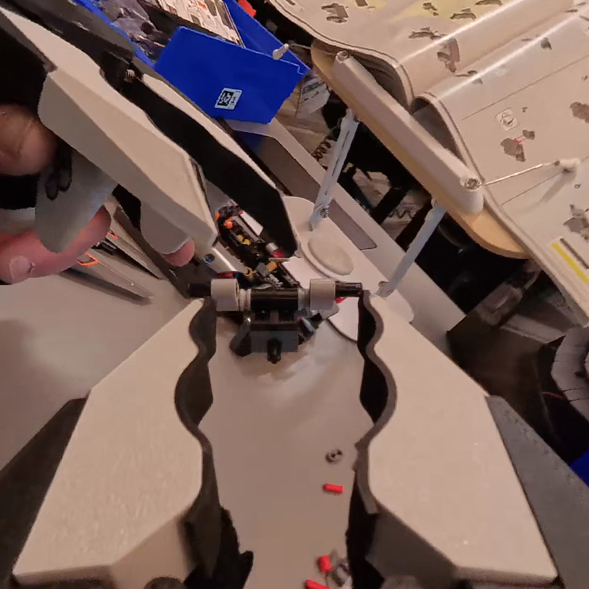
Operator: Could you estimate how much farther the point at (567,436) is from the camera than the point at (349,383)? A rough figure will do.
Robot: 3 inches
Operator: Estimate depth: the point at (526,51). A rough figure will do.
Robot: 17 inches
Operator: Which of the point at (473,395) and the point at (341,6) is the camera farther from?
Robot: the point at (341,6)
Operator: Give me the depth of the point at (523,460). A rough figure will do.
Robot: 3 inches
